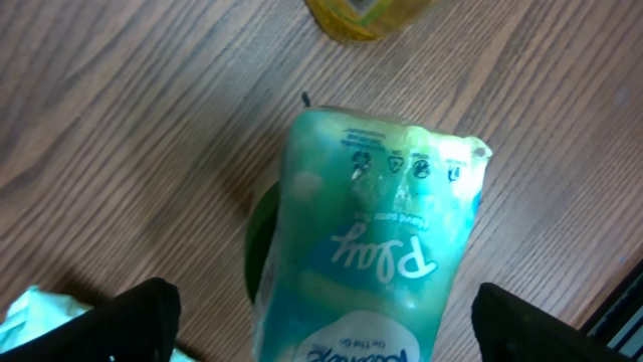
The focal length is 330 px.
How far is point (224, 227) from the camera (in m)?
0.188
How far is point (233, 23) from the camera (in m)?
0.168
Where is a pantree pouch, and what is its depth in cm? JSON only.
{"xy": [380, 177], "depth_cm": 7.7}
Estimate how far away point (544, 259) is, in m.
0.230
